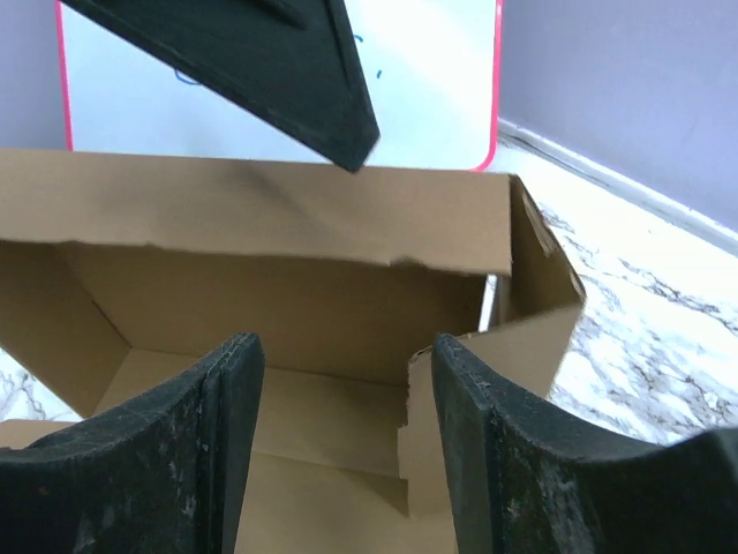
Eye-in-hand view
what depth is point (232, 524) at
Reply in plain English.
Answer: From where the picture was taken, point (232, 524) is about 11.4 cm away.
Compute the depth of point (713, 384) in camera coordinates. Reply in plain English.
Answer: From the viewpoint of this photo, point (713, 384) is 34.1 cm away.
Please compute the straight-line distance between point (713, 384) and point (200, 443). Reply in plain English.
Answer: From point (713, 384) to point (200, 443) it is 36.7 cm.
how about point (594, 216), is it farther than 20 cm from the camera
Answer: yes
Is point (112, 105) at a shallower depth than point (498, 381)?
Answer: no
What's the depth of point (200, 443) in this frame? Reply in plain English.
Answer: The distance from the camera to point (200, 443) is 9.3 cm.
Straight-line distance, point (273, 381) to point (112, 105)? Reply in plain English.
Answer: Measured in 3D, the distance from point (273, 381) to point (112, 105) is 32.8 cm.
